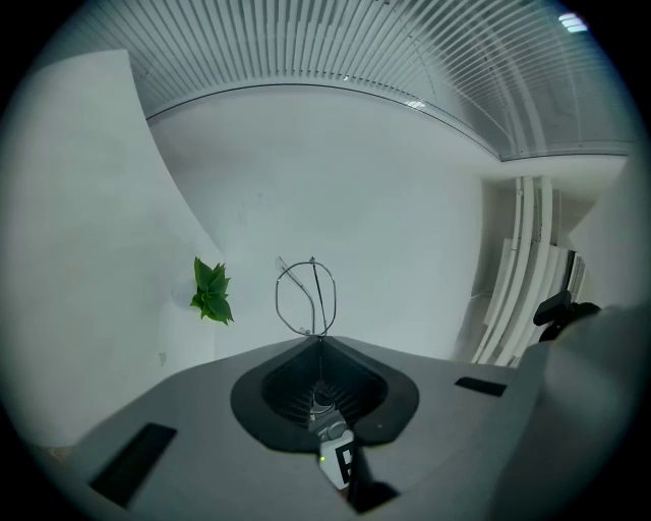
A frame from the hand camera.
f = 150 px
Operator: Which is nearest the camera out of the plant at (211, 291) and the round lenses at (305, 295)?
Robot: The plant.
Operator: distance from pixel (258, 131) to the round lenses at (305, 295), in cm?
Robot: 63.7 cm.
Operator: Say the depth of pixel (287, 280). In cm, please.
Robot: 61.1 cm.
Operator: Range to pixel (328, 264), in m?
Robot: 0.632 m.
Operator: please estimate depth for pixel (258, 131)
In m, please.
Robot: 0.405 m.
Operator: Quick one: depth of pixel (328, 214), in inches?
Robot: 24.7 in.
